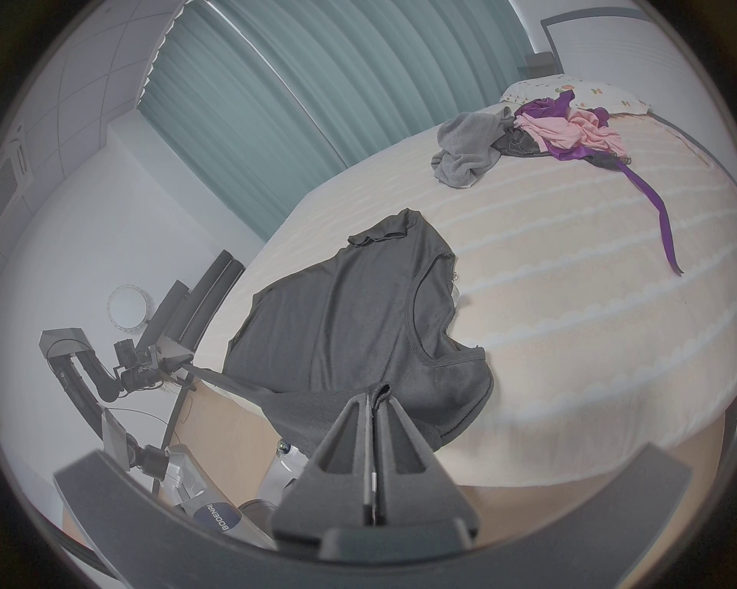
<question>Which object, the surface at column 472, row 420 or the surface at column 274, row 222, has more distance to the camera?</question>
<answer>The surface at column 274, row 222 lies farther out.</answer>
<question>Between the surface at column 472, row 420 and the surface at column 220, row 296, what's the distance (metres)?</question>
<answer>About 2.510 metres apart.</answer>
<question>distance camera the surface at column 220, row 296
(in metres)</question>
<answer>Depth: 1.928 metres.</answer>
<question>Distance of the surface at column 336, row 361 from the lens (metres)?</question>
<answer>Around 0.274 metres.</answer>
